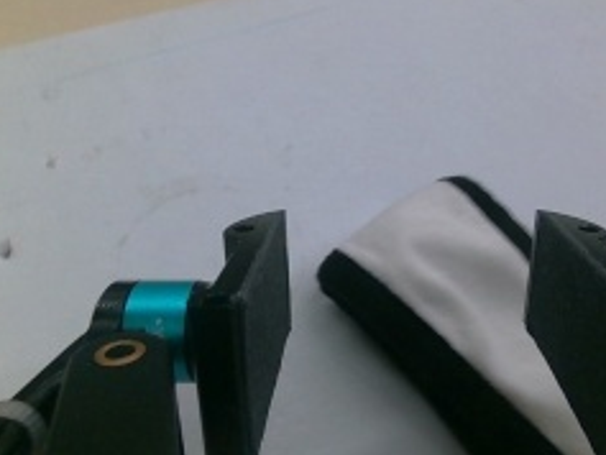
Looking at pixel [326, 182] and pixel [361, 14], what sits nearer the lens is pixel [326, 182].
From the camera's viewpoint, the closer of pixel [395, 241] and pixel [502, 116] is pixel [395, 241].
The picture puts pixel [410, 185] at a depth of 17 cm.
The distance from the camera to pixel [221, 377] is 8 cm.
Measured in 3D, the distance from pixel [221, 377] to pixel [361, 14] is 19 cm.
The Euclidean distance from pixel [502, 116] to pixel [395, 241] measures 7 cm.
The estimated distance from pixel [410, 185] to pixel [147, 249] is 8 cm.
